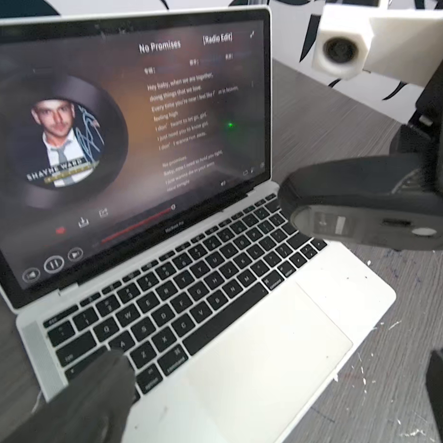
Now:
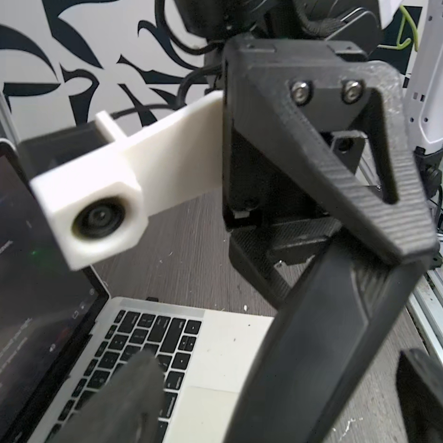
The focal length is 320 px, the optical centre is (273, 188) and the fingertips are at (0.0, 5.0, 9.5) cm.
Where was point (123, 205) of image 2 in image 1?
[355, 52]
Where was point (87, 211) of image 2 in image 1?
[336, 41]
